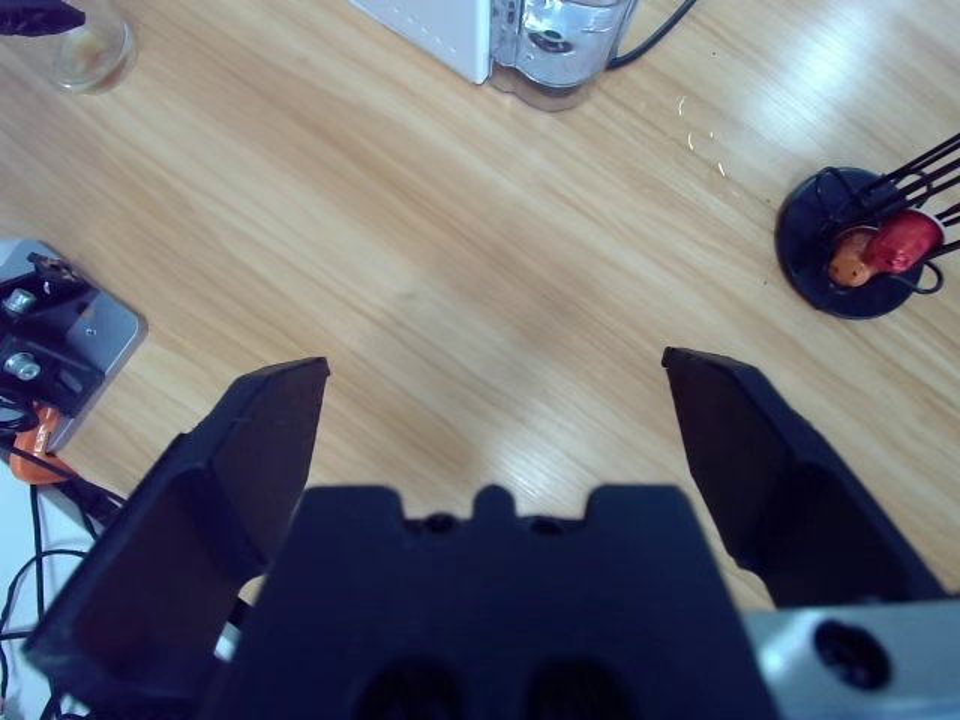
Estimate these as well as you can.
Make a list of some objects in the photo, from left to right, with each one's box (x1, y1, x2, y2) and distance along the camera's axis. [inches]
- clear glass cup: [0, 0, 136, 94], 12.3 in
- white coffee machine: [351, 0, 639, 111], 10.7 in

